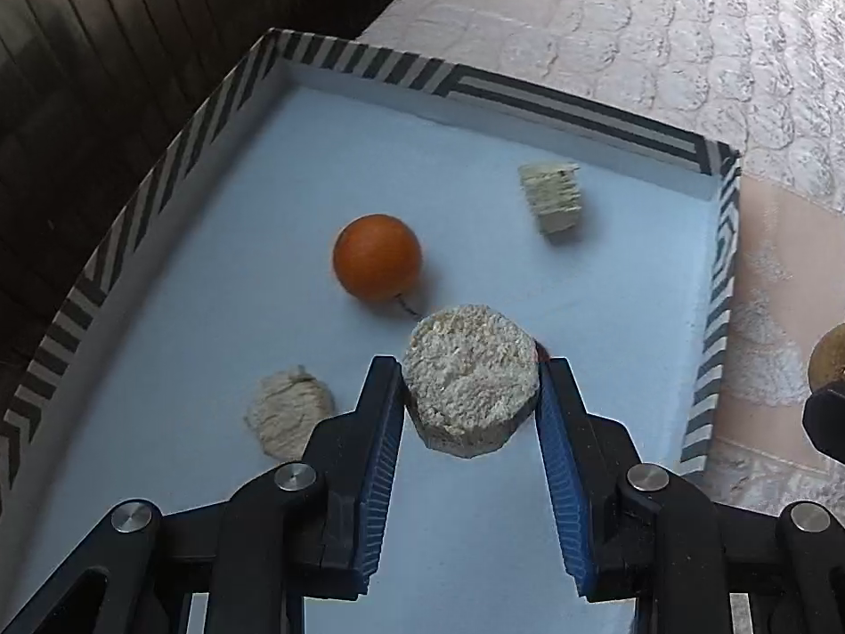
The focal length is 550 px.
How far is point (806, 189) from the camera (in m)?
0.242
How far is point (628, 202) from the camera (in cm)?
23.4
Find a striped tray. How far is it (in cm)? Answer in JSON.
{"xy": [214, 256], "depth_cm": 21.8}
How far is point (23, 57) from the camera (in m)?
0.192
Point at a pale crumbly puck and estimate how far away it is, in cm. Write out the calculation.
Position in the image: (471, 365)
Edge pixels: (459, 307), (486, 451)
Size in pixels = √((486 - 459)² + (451 - 307)²) = 147 px
True size ≈ 3.2 cm
Depth = focal length × true size / size in pixels = 550 × 3.2 / 147 = 12.0 cm
